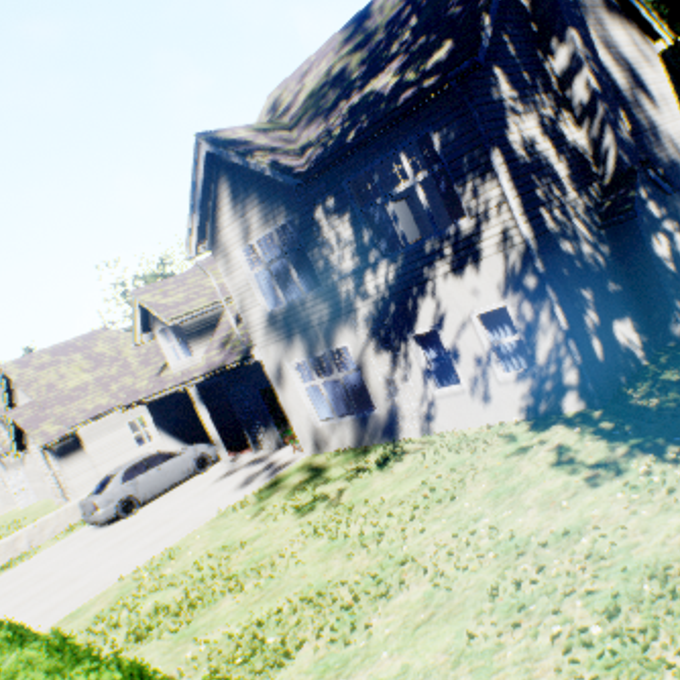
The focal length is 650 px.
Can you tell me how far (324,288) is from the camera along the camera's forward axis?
16627mm

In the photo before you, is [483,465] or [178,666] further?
[483,465]

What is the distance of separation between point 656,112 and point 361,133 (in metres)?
9.22

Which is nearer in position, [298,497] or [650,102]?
[298,497]

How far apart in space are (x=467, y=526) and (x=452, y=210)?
668 cm

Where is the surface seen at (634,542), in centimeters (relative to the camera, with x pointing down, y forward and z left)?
(236, 737, -346)

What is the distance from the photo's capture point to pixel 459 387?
574 inches

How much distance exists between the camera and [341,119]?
1515cm

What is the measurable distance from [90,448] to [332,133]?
77.3 ft

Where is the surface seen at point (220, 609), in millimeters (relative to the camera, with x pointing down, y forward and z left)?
(4532, 11421, 1946)

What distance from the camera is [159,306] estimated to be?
22.5 meters

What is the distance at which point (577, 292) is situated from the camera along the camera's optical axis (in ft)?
40.8

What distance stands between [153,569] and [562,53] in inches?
586

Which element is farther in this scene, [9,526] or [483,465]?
[9,526]

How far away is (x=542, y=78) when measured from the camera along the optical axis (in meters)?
13.5

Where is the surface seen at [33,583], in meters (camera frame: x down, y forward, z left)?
(6.97, 20.07, 8.71)

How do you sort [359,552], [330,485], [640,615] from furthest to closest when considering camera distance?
[330,485], [359,552], [640,615]

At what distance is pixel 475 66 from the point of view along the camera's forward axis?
11.2 m

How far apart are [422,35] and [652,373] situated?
8602 mm

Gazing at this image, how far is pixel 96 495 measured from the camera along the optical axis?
2311 cm

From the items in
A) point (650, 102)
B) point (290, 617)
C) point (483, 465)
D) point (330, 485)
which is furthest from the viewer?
point (650, 102)

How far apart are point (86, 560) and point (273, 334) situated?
8429 mm

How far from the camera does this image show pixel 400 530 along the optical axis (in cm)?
1105
